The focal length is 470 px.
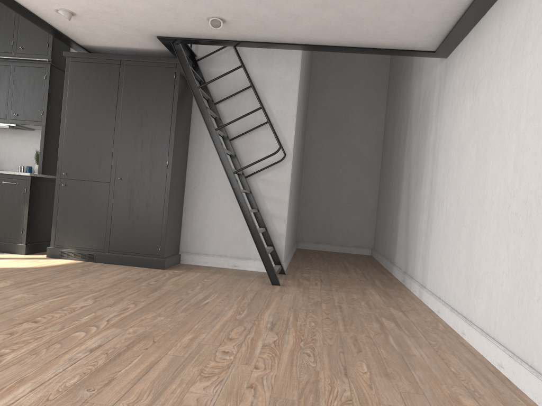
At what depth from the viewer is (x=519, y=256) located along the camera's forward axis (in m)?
2.65

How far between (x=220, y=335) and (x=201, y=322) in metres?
0.31

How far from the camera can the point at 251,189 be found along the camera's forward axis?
579 centimetres

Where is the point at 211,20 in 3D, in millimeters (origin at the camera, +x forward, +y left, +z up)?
(4222, 536, 1677)

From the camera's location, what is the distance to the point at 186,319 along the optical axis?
3.25 meters

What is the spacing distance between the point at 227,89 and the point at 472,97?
3.04m

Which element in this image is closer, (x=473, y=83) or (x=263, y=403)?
(x=263, y=403)

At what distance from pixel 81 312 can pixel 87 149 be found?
2.70 meters

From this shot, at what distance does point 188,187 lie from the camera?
19.2ft

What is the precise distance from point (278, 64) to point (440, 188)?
2.52m

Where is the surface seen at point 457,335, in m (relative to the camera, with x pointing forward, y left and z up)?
(3.44, -1.36, -0.95)

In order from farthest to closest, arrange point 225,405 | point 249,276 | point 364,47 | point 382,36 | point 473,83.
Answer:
point 249,276, point 364,47, point 382,36, point 473,83, point 225,405

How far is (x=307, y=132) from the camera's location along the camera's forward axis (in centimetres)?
928

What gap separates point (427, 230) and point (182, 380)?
3411mm

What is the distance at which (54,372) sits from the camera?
213 centimetres

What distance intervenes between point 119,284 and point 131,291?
0.28 m

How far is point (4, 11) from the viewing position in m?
5.67

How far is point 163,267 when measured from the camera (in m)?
5.24

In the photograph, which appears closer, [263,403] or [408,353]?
[263,403]

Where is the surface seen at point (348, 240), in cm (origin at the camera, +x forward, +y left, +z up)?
(920, -152, -66)

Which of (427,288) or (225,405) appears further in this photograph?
(427,288)

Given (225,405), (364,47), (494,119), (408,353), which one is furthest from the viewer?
(364,47)

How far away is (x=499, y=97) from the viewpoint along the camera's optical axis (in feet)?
10.4
